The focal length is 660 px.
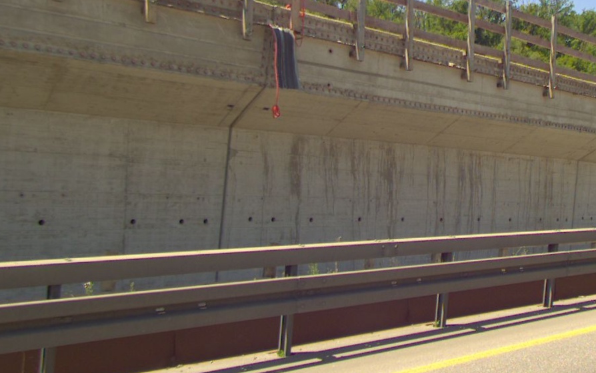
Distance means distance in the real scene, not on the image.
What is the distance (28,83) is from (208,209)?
3.16m

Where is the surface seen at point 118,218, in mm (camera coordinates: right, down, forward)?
(-2525, 435, 9907)

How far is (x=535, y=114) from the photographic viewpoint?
13.6 meters

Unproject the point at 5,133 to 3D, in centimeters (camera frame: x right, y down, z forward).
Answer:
(-370, -65, 910)

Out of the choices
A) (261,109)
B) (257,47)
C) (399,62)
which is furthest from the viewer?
(399,62)

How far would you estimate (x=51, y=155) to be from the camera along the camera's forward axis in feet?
30.9

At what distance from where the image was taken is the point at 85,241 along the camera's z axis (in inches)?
382

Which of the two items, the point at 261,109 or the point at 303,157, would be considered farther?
the point at 303,157

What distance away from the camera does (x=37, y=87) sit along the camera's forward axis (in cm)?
883

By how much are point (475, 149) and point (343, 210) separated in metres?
3.75

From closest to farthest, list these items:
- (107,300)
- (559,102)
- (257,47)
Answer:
(107,300) → (257,47) → (559,102)

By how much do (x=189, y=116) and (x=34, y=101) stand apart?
211 cm

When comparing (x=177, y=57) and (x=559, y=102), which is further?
(x=559, y=102)

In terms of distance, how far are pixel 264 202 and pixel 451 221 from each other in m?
4.60

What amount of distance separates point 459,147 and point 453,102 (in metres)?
1.86

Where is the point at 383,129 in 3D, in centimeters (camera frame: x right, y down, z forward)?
(161, -102, 1221)

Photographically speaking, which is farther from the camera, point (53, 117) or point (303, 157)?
point (303, 157)

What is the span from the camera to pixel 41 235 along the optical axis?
369 inches

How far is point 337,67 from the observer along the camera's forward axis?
10.6 metres

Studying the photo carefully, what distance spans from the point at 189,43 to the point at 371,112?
11.7 feet

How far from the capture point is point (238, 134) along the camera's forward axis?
10.8 m

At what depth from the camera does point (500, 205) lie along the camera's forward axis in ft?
48.1

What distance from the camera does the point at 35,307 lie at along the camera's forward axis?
25.8ft
